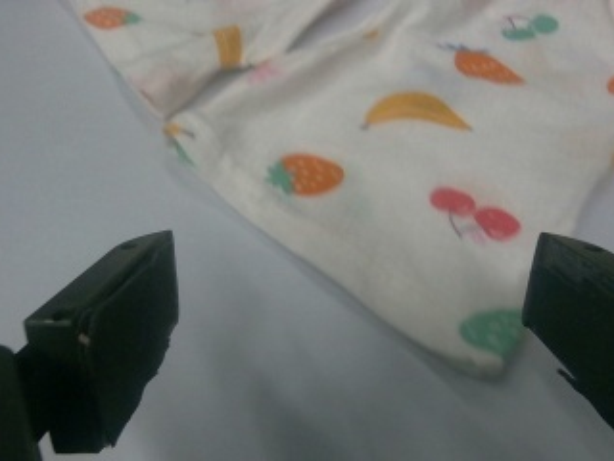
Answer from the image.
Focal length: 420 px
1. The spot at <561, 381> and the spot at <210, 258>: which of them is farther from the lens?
The spot at <210, 258> is deeper.
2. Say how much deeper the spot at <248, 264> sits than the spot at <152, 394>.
My estimate is 2.3 cm.
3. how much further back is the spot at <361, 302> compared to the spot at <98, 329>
7.5 cm behind.
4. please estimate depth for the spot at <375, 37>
I'd estimate 21.4 cm.
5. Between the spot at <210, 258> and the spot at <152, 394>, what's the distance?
I'd say 4.8 cm.
